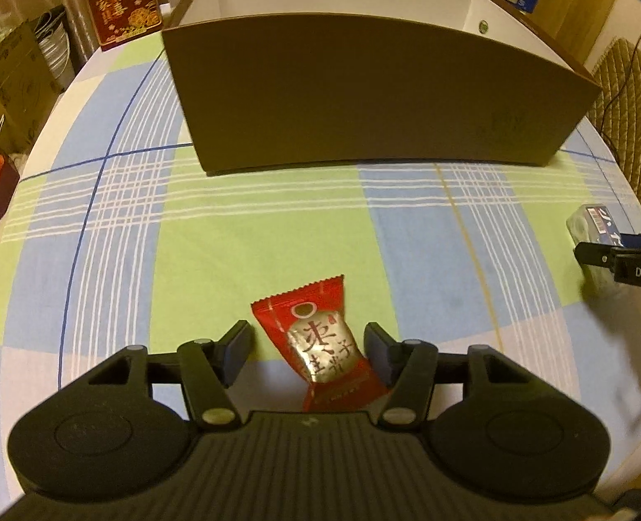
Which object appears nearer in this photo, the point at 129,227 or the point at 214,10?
the point at 129,227

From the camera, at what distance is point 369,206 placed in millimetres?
211

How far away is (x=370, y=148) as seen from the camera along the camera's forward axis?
0.214 meters

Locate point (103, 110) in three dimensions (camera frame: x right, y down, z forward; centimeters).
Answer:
(-23.3, -16.1, 24.2)

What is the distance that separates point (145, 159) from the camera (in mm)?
217

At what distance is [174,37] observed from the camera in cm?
11.1

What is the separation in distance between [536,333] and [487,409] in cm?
16.6

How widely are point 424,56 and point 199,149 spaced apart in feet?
0.508

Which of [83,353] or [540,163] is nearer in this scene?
[83,353]

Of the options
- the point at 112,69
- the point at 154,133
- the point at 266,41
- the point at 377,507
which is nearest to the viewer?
the point at 377,507

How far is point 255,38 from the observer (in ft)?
0.401

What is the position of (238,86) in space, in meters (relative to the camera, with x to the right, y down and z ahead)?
(-0.045, -0.097, 0.148)

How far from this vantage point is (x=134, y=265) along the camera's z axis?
17.8cm

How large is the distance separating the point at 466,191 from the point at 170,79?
31.8cm

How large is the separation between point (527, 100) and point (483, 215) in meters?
0.101

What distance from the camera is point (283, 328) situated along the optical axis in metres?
0.142

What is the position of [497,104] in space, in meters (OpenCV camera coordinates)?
(0.130, -0.112, 0.177)

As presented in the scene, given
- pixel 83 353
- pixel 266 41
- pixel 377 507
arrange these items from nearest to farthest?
pixel 377 507, pixel 266 41, pixel 83 353

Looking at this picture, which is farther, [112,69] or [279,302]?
[112,69]

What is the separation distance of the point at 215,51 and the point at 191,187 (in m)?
0.107

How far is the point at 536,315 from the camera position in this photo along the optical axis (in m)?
0.183

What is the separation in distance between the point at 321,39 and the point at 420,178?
13.5cm

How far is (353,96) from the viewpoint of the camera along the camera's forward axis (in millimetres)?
167
